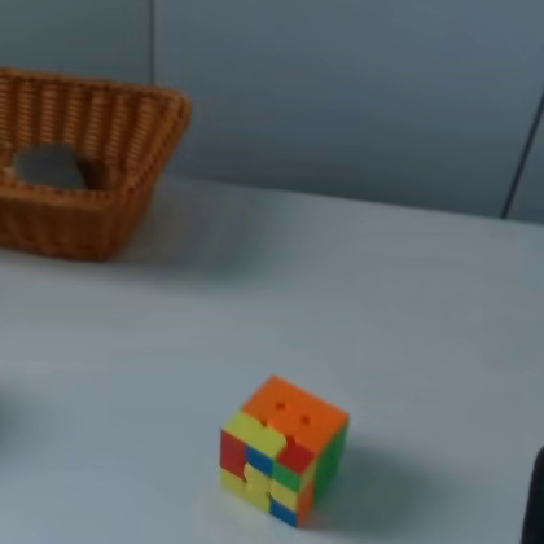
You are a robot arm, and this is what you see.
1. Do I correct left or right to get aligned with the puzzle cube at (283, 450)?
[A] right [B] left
[A] right
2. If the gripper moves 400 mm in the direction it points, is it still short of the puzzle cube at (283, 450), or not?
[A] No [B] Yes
[A] No
